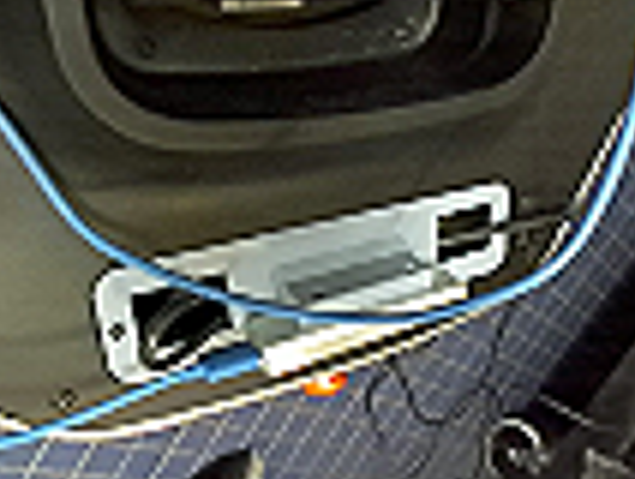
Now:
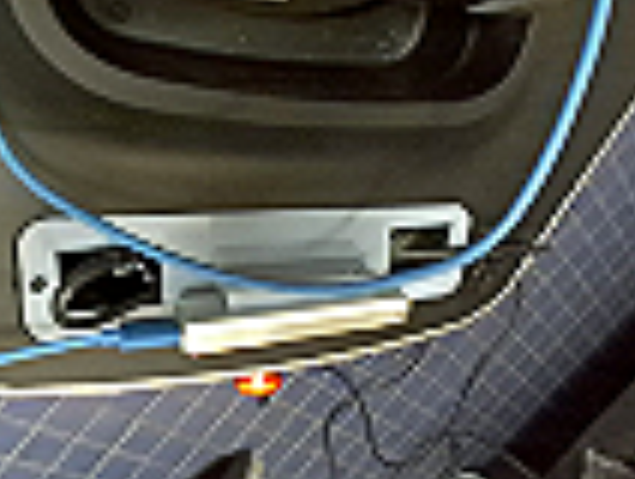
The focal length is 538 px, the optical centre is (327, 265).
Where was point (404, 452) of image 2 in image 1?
[445, 408]
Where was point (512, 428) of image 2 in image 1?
[544, 369]
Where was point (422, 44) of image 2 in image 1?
[440, 27]
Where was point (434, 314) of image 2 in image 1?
[486, 291]
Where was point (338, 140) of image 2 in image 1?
[377, 142]
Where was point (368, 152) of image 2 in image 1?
[406, 148]
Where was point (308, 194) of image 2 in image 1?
[354, 199]
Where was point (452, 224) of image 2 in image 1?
[493, 202]
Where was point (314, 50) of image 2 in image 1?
[336, 51]
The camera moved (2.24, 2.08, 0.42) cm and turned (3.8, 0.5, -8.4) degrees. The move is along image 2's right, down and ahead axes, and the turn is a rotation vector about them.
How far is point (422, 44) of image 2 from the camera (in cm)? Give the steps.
In image 1: (440, 27)
Lens distortion: small
With the camera's turn undone = (440, 27) rotated by (-3.8, -0.5, 8.4) degrees = (462, 87)
Parallax in y = 87 − 44 = 43 px
Pixels from centre = 87 − 265 = -178 px
Depth = (focal length × move down − pixels from centre × move ahead) / parallax = (538 × 2.08 − (-178) × 0.42) / 43 = (1119.04 − (-74.76)) / 43 = 1193.8 / 43 = 27.8 cm
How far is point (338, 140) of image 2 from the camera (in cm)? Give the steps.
In image 1: (377, 142)
Lens distortion: small
With the camera's turn undone = (377, 142) rotated by (-3.8, -0.5, 8.4) degrees = (386, 187)
Parallax in x = 386 − 338 = 48 px
Pixels from centre = 386 − 327 = 59 px
Depth = (focal length × move right − pixels from centre × move ahead) / parallax = (538 × 2.24 − 59 × 0.42) / 48 = (1205.12 − 24.78) / 48 = 1180.34 / 48 = 24.6 cm
